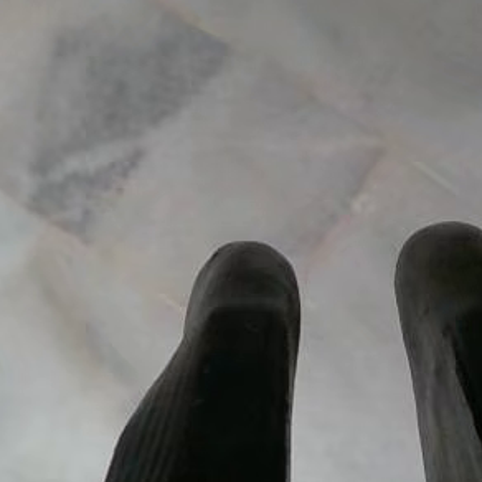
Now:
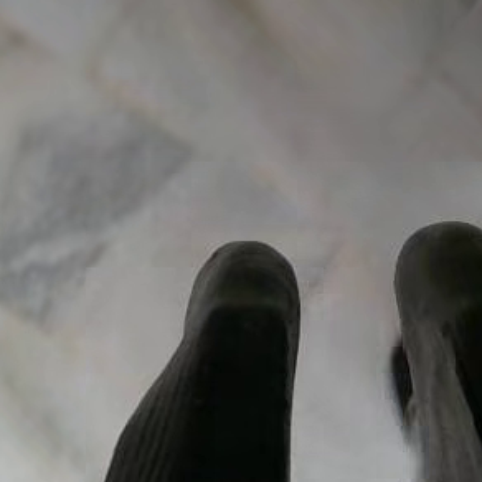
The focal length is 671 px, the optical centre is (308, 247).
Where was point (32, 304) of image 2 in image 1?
[71, 215]
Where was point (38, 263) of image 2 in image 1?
[76, 172]
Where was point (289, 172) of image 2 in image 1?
[329, 67]
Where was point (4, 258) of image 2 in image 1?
[42, 169]
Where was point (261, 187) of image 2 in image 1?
[301, 84]
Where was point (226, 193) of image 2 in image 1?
[266, 92]
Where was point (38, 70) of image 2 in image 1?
out of view
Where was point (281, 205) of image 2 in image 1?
[322, 102]
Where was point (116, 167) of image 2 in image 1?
[153, 71]
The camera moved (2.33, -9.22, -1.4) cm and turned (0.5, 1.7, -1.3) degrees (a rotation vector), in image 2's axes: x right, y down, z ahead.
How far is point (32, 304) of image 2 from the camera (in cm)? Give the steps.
Match in image 1: (71, 215)
Lens distortion: small
Corrected for the turn = (71, 215) rotated by (-0.5, -1.7, 1.3) degrees = (49, 215)
Parallax in y = 215 - 304 = -89 px
Pixels from centre = 215 - 247 = -32 px
Depth = (focal length * move down - pixels from centre * move ahead) / parallax = (671 * (-9.22) - (-32) * (-1.4)) / (-89) = (-6186.62 - 44.8) / (-89) = -6231.42 / (-89) = 70.0 cm
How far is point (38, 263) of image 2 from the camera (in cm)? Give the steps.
Match in image 1: (76, 172)
Lens distortion: small
Corrected for the turn = (76, 172) rotated by (-0.5, -1.7, 1.3) degrees = (55, 172)
Parallax in y = 172 - 263 = -91 px
Pixels from centre = 172 - 247 = -75 px
Depth = (focal length * move down - pixels from centre * move ahead) / parallax = (671 * (-9.22) - (-75) * (-1.4)) / (-91) = (-6186.62 - 105) / (-91) = -6291.62 / (-91) = 69.1 cm
